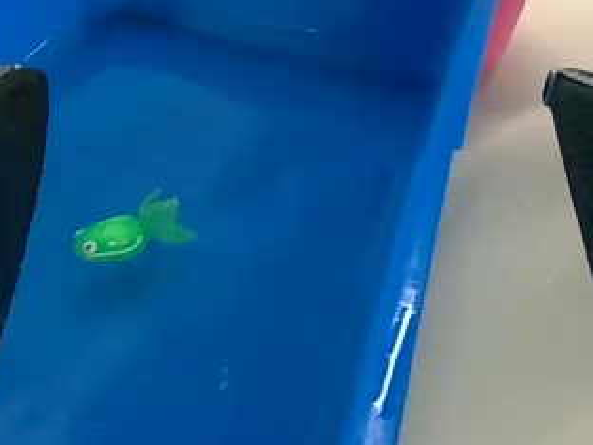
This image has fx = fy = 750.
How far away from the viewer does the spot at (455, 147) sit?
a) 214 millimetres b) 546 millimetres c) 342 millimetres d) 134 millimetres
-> a)
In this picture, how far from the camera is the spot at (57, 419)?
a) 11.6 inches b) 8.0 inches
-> b)
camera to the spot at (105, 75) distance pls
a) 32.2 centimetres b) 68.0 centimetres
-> a)
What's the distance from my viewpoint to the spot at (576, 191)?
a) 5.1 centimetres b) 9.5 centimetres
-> b)
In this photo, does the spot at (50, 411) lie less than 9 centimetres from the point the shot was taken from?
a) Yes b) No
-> b)
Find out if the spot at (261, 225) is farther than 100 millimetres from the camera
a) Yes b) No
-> a)
